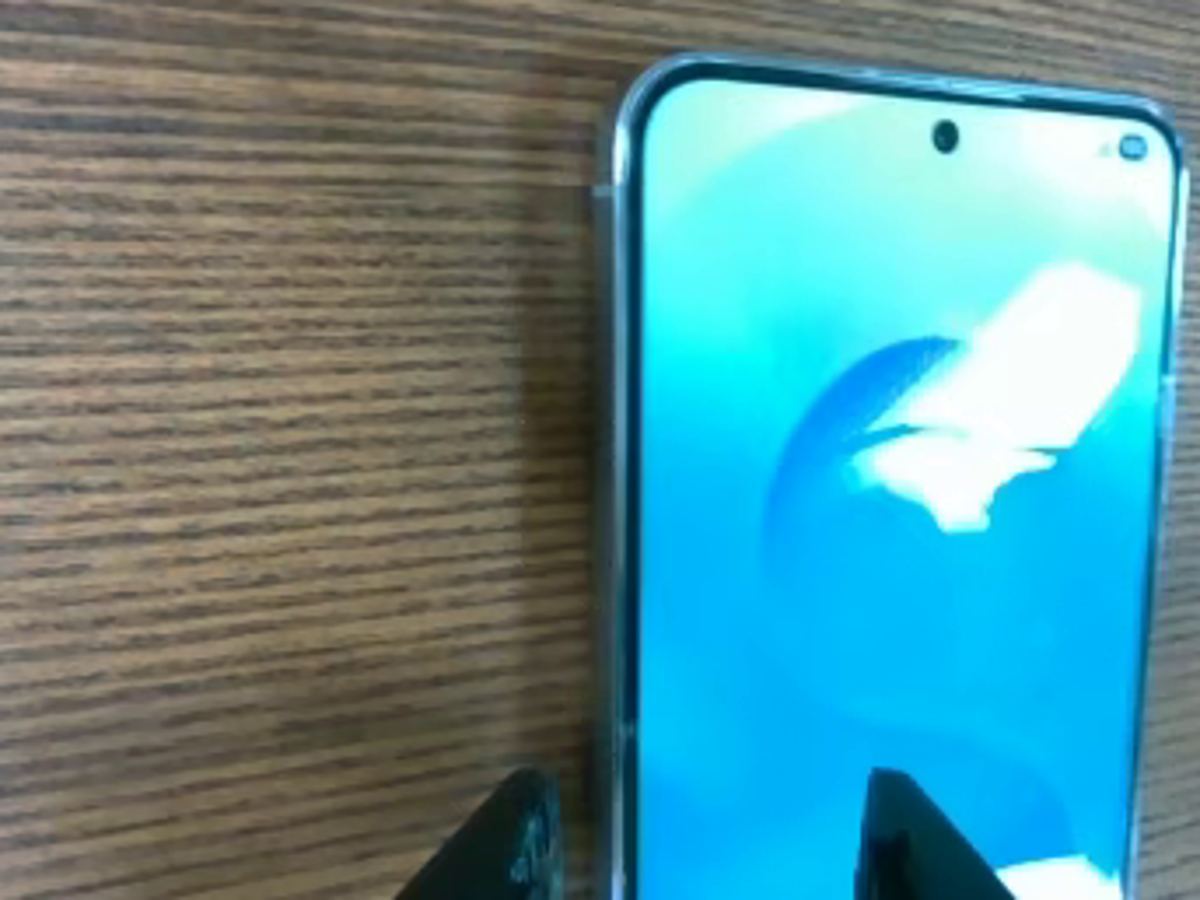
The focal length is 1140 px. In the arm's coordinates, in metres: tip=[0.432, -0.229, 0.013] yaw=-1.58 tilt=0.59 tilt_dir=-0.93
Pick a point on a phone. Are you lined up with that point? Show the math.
Phone: at (893, 236)
Where the gripper would land: (646, 764)
Gap right in the image: about 0.027 m
Gap up in the image: about 0.051 m
Image right, in the arm's axes = (cos(yaw), sin(yaw)) = (cos(-1.58), sin(-1.58)) = (-0.009, -1.000)
Image up, in the arm's axes = (-sin(yaw), cos(yaw)) = (1.000, -0.009)
Move = gap right * image right + gap up * image up = 0.027 * (-0.009, -1.000) + 0.051 * (1.000, -0.009) = (0.051, -0.027) m
New position = tip + move = (0.432, -0.229) + (0.051, -0.027) = (0.483, -0.256) m
Length of the move = sqrt(0.051^2 + (-0.027)^2) = 0.058 m
Lined up (within 0.02 m)? 0.058 >= 0.02, so no
